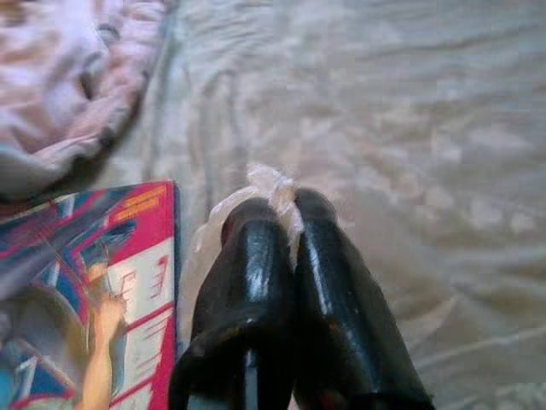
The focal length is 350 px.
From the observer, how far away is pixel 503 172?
25.9 centimetres

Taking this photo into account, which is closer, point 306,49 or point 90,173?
point 90,173

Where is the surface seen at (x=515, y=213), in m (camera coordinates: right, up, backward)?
(0.165, -0.007, -0.234)

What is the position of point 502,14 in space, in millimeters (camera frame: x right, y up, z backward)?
(288, 239, -432)

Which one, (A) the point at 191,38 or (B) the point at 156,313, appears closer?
(B) the point at 156,313

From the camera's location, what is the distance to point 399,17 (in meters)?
0.45

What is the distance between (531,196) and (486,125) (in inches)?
3.22

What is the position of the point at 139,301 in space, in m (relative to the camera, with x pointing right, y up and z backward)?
(-0.077, -0.056, -0.197)

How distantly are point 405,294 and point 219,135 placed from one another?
0.20 metres

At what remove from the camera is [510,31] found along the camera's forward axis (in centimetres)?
40.2

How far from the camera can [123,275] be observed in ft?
0.68

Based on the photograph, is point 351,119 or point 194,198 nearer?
point 194,198

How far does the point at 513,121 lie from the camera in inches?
11.66

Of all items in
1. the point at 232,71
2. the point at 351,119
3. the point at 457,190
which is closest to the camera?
the point at 457,190

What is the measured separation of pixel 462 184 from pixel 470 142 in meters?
0.05

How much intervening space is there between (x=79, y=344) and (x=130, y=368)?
0.110 feet

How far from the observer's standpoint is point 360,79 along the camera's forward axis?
361mm

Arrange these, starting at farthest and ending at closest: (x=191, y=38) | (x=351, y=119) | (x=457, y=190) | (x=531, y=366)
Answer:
(x=191, y=38) > (x=351, y=119) > (x=457, y=190) > (x=531, y=366)

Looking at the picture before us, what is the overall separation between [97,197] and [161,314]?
0.11 m

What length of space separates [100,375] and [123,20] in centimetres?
42.0

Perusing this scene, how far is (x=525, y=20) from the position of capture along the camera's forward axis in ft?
1.36

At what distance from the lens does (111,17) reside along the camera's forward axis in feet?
1.41

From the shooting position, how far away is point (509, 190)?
24.8 cm
